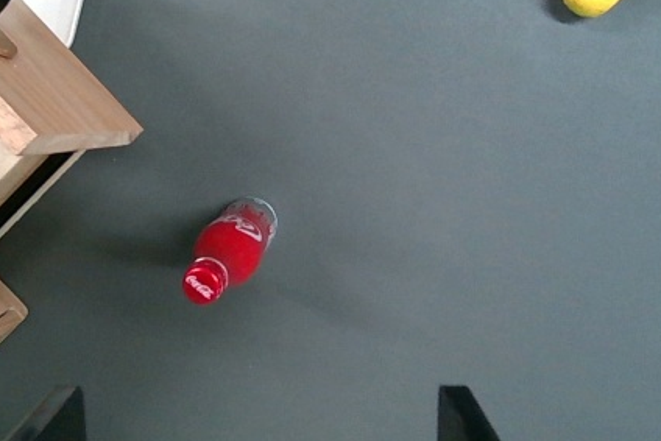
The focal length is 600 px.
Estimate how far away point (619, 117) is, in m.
0.545
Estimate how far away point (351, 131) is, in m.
0.566
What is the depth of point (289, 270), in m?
0.595
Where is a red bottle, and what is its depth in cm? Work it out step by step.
Position in the image: (231, 245)
Edge pixels: (200, 237), (257, 266)
Apparent span = √((257 − 200)² + (266 − 237)²) = 64 px
Real span ≈ 5.1 cm
Distance = focal length × real span ÷ apparent span = 600 × 5.1 ÷ 64 = 47.8 cm
